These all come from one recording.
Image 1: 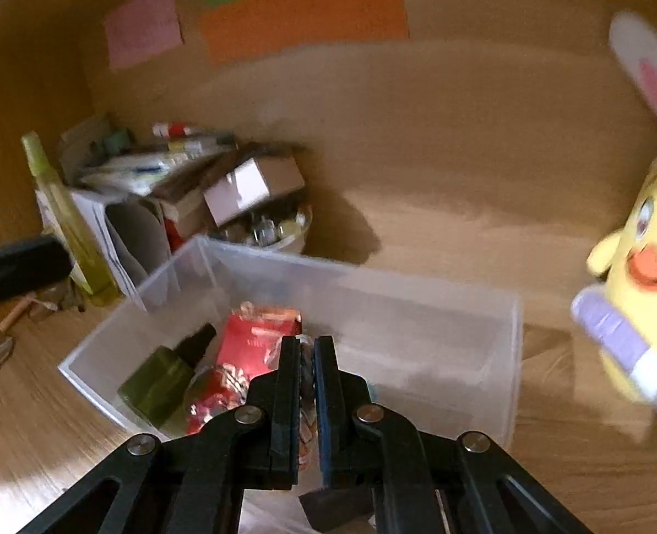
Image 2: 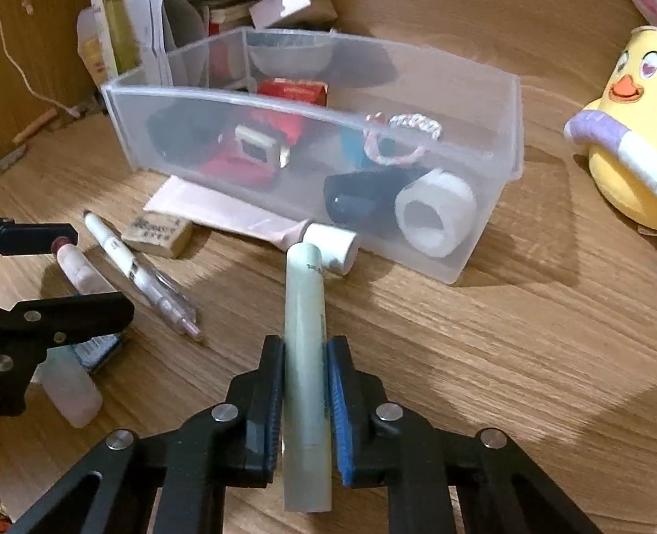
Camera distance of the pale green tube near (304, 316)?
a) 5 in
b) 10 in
a
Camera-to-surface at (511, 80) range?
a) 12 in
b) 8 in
b
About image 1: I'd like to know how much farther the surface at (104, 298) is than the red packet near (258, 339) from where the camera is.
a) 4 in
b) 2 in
a
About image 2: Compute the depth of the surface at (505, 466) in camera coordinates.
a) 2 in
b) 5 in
a
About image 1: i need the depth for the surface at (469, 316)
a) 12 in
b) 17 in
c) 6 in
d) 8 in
d
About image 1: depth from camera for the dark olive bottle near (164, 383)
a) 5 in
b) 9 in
b
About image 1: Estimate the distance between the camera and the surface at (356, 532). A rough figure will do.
6 in.
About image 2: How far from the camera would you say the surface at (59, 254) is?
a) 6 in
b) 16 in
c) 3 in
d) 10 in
a
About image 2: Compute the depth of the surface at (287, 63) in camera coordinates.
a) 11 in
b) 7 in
a
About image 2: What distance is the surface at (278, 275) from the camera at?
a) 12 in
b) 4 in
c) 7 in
c
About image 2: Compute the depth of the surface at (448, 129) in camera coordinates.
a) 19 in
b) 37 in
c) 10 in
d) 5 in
c
